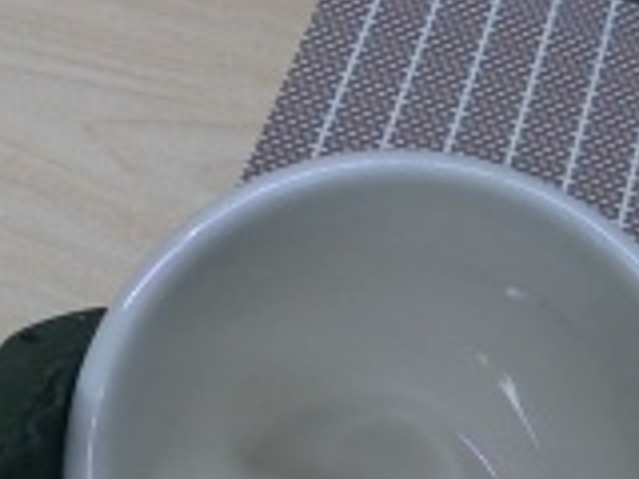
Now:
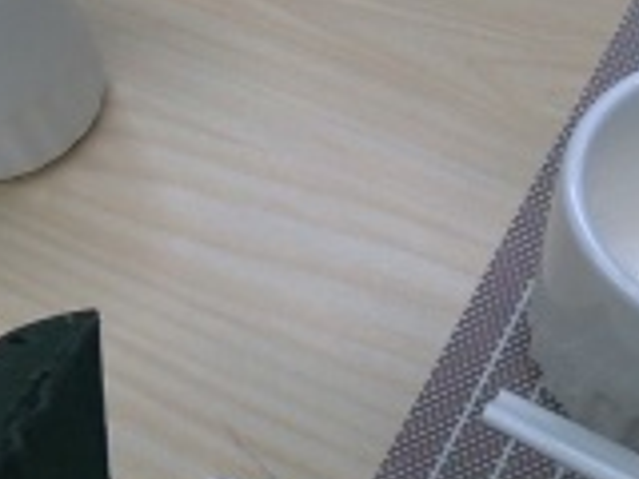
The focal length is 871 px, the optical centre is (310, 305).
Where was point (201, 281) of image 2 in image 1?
out of view
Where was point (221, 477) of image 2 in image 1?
out of view
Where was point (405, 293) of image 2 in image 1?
out of view
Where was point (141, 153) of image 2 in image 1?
out of view
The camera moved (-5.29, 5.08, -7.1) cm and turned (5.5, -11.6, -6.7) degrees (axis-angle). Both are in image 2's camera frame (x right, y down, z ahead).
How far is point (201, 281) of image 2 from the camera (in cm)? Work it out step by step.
In image 1: out of view, so can't triangulate
Depth ≈ 23.6 cm
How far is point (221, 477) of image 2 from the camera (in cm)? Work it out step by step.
In image 1: out of view, so can't triangulate
Depth ≈ 21.1 cm
